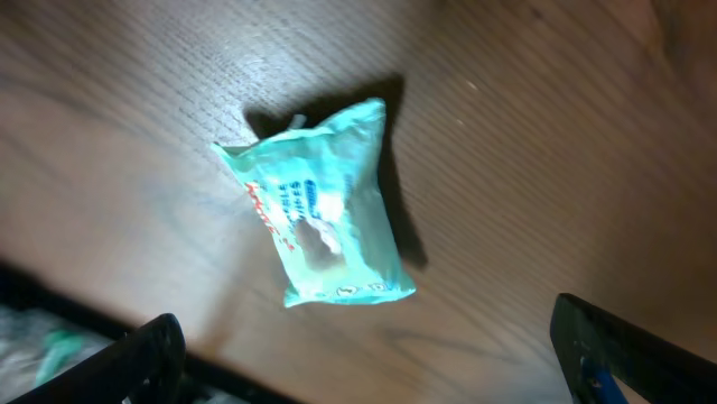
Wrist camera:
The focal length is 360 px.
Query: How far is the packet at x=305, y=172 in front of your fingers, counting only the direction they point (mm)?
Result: 75 millimeters.
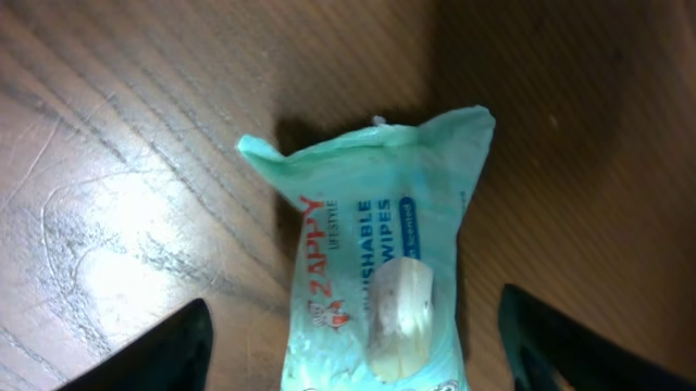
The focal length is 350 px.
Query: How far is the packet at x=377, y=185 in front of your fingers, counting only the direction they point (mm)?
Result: 23 millimeters.
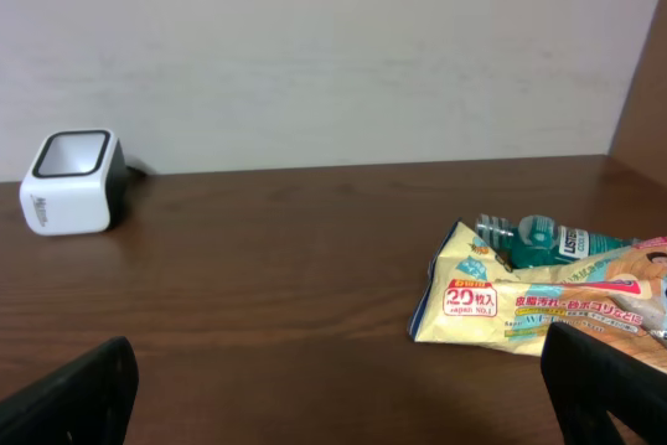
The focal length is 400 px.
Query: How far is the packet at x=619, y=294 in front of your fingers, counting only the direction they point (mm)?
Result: 157 millimeters.
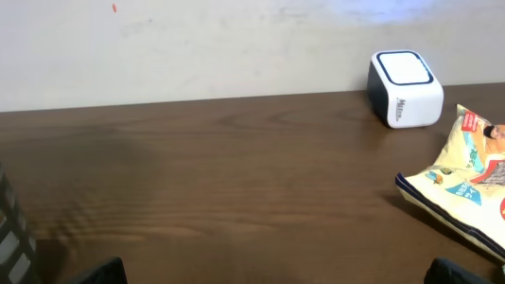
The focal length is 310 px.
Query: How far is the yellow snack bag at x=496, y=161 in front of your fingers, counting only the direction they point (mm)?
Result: 233 millimeters.
